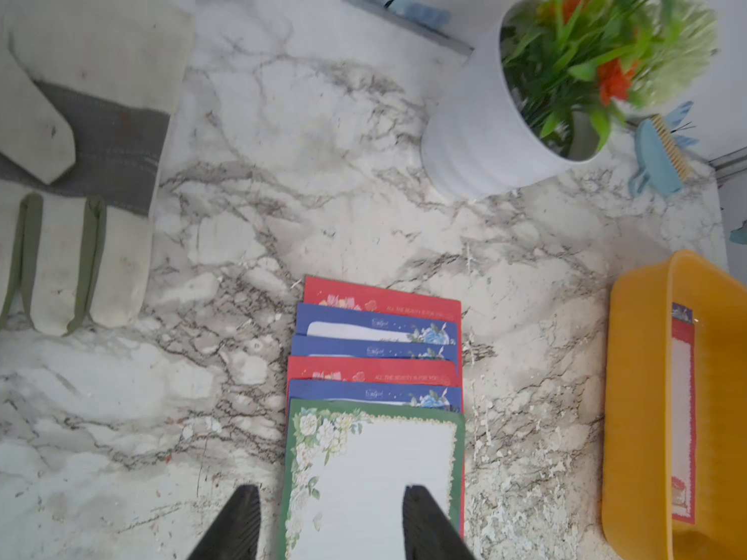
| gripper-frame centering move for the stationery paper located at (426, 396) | right: 8.9 centimetres, down: 11.9 centimetres |
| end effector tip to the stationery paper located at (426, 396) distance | 23.2 centimetres |
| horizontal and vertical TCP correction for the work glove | left: 19.5 centimetres, up: 4.8 centimetres |
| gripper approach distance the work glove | 15.3 centimetres |
